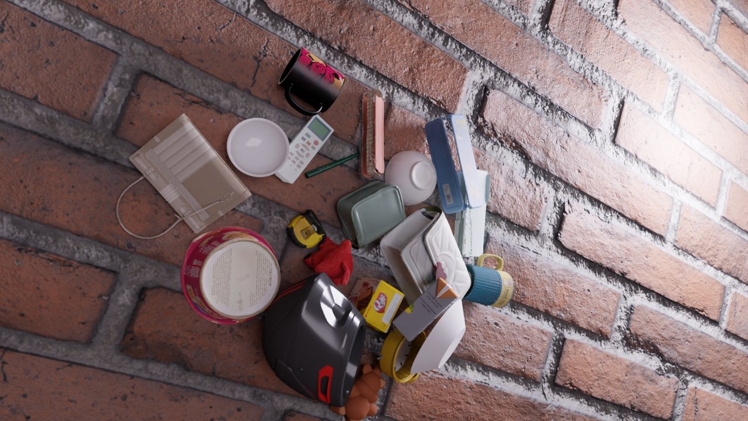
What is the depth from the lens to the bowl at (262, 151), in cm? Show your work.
Opposite edges: (226, 147), (289, 147)
Real size parallel to the image plane ≈ 11.4 cm
Apparent size = 289 − 226 = 63 px
Focal length ≈ 540 px
Distance = focal length × real size / apparent size = 540 × 11.4 / 63 = 97.7 cm
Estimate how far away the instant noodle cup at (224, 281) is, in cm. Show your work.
Opposite edges: (180, 274), (280, 274)
Real size parallel to the image plane ≈ 17.6 cm
Apparent size = 280 − 180 = 100 px
Distance = focal length × real size / apparent size = 540 × 17.6 / 100 = 95.0 cm
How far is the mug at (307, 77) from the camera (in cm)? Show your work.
Opposite edges: (285, 67), (334, 102)
Real size parallel to the image plane ≈ 11.2 cm
Apparent size = √((334 − 285)² + (102 − 67)²) = 60 px
Distance = focal length × real size / apparent size = 540 × 11.2 / 60 = 100.8 cm
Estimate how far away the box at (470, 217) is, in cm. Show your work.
Opposite edges: (477, 169), (468, 257)
Real size parallel to the image plane ≈ 19.9 cm
Apparent size = √((477 − 468)² + (257 − 169)²) = 88 px
Distance = focal length × real size / apparent size = 540 × 19.9 / 88 = 122.1 cm
